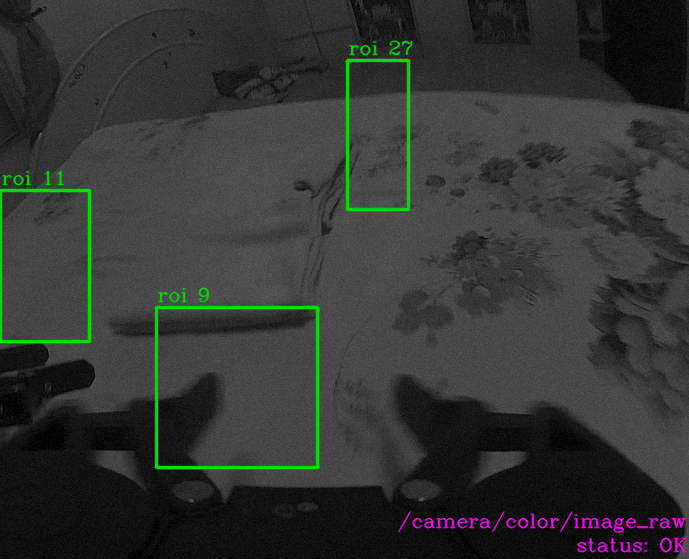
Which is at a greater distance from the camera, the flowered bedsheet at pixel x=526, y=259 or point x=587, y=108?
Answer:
point x=587, y=108
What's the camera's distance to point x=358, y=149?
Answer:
43.5 centimetres
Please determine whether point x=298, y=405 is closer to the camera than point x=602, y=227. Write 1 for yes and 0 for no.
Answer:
1
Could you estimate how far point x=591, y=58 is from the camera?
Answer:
211.4 centimetres
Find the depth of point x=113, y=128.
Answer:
72.8 centimetres
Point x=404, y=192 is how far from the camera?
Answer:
35.7 centimetres
